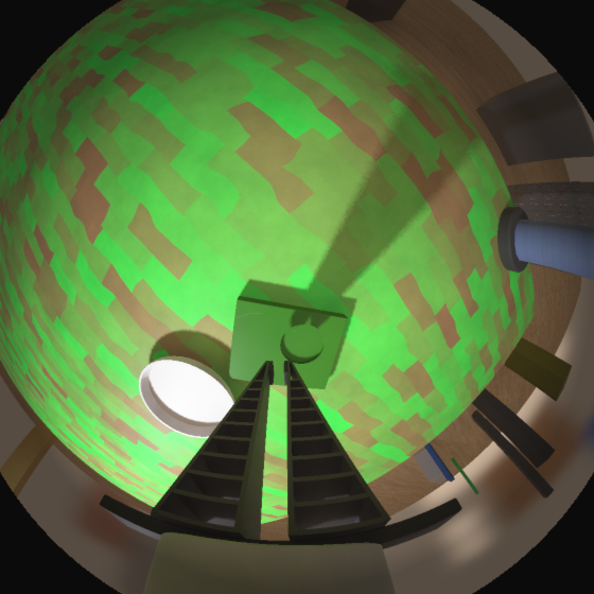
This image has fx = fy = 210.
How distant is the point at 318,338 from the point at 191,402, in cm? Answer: 15 cm
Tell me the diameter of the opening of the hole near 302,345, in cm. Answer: 4 cm
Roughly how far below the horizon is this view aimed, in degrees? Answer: 74°
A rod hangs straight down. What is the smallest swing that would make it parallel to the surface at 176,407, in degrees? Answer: 90°
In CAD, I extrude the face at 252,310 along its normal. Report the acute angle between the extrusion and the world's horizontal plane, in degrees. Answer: 90°
